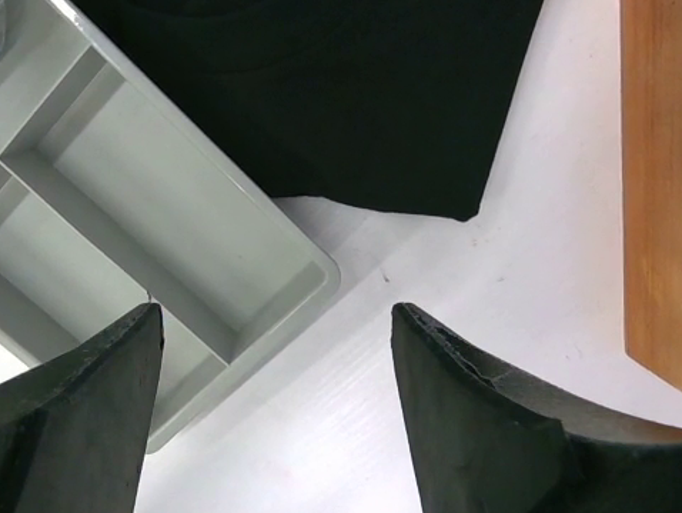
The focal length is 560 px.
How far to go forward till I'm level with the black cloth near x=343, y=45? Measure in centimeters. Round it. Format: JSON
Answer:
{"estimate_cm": 13}
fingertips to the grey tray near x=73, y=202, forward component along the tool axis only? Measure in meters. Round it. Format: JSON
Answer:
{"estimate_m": 0.10}
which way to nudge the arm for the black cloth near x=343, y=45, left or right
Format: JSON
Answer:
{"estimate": "right"}
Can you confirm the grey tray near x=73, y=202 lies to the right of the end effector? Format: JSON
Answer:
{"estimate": false}
